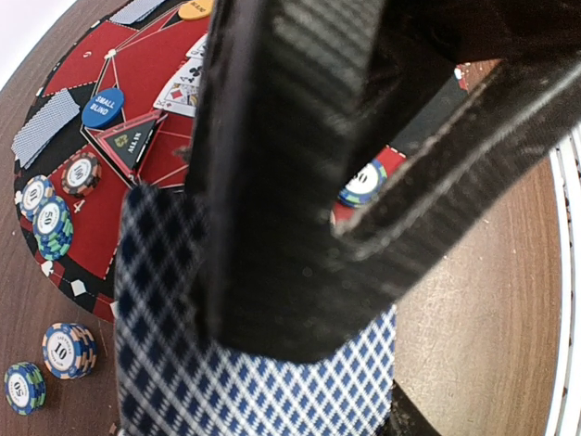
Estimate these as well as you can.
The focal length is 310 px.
Give me the depth of the spot at pixel (549, 181).
(a) 74 millimetres (b) 219 millimetres (c) 153 millimetres (d) 106 millimetres
Answer: b
Give me the depth of the spot at pixel (83, 427).
(a) 322 millimetres (b) 160 millimetres (c) 648 millimetres
Answer: b
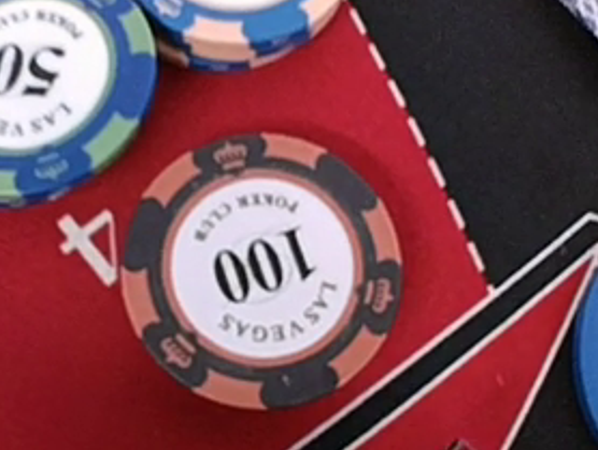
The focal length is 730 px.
Give me the depth of the spot at pixel (358, 231).
(a) 105 millimetres (b) 27 millimetres (c) 53 millimetres (d) 205 millimetres
Answer: a
Give me the depth of the spot at pixel (586, 395).
(a) 109 millimetres (b) 57 millimetres (c) 209 millimetres
Answer: a
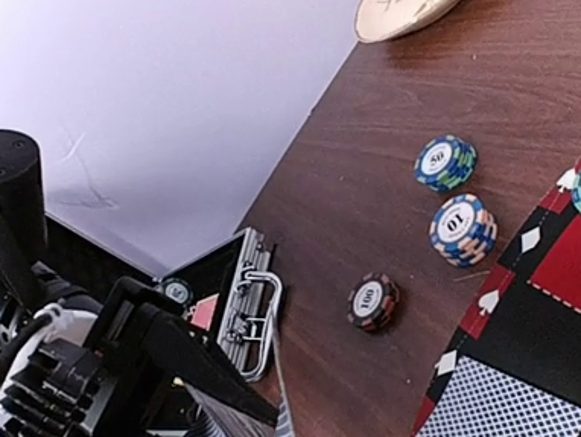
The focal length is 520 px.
Give me the depth of the spot at pixel (163, 379).
(a) 264 millimetres (b) 423 millimetres
Answer: a
Give me the depth of the spot at pixel (169, 108).
(a) 1271 millimetres (b) 613 millimetres
Answer: b
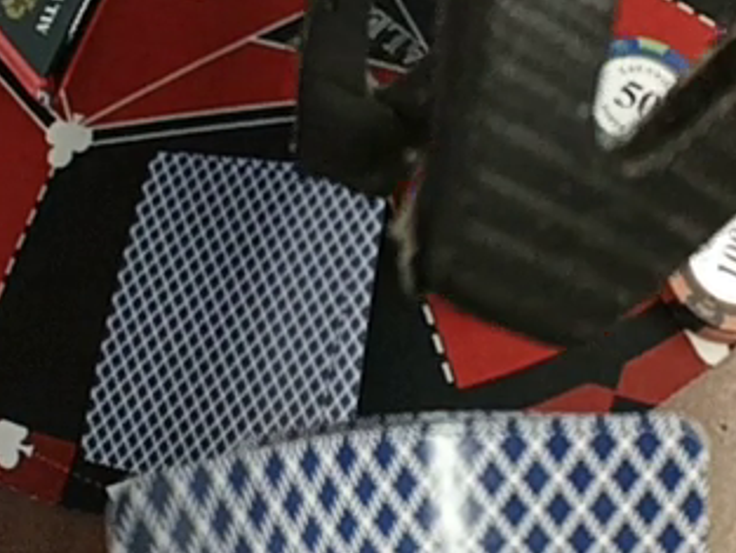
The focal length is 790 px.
Give me the depth of the spot at pixel (67, 10).
(a) 232 millimetres (b) 136 millimetres (c) 80 millimetres (d) 47 millimetres
Answer: a
Give me the depth of the spot at pixel (41, 408).
(a) 201 millimetres (b) 94 millimetres
Answer: a
